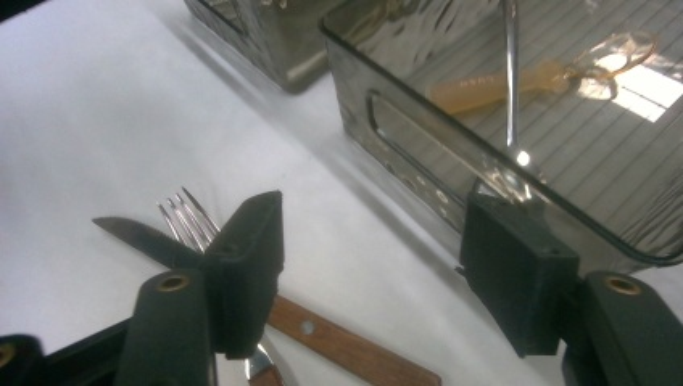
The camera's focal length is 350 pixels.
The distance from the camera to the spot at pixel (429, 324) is 0.162 m.
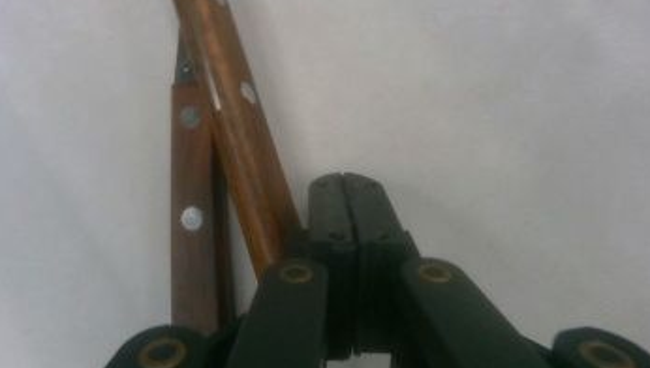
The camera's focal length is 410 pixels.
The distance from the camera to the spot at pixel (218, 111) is 0.100 m.
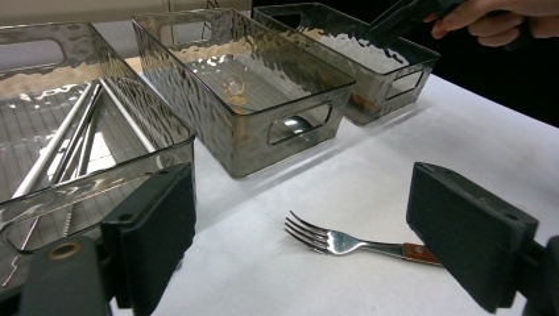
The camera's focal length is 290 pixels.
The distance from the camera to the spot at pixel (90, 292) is 0.048 m.
